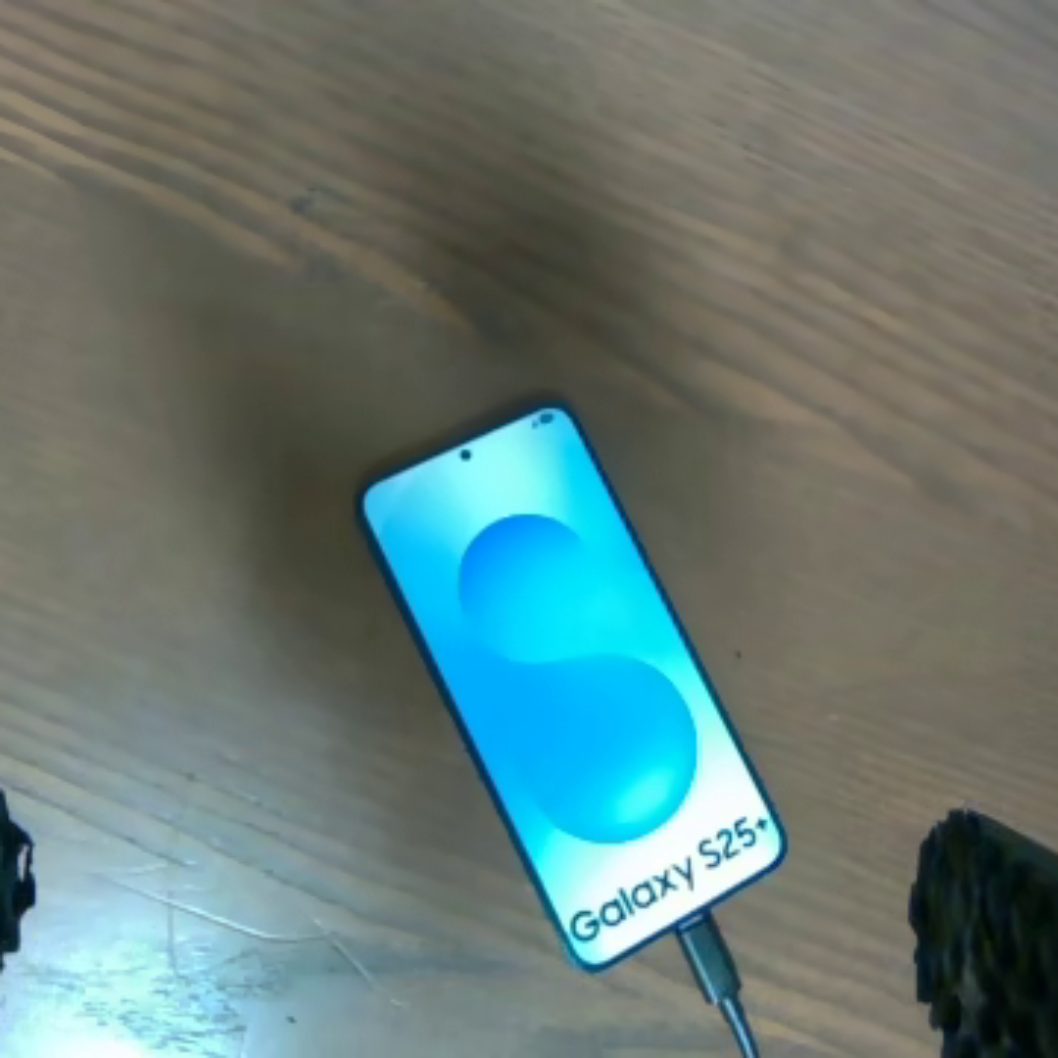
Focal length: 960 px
Input: Is the breadth of the phone smaller than 2 in? Write 1 for yes and 0 for no.
Output: 0
Input: How long is the phone, in inches?
Output: 6.2 in.
Input: How far does the camera sit from the phone, in inches?
Output: 11.1 in.
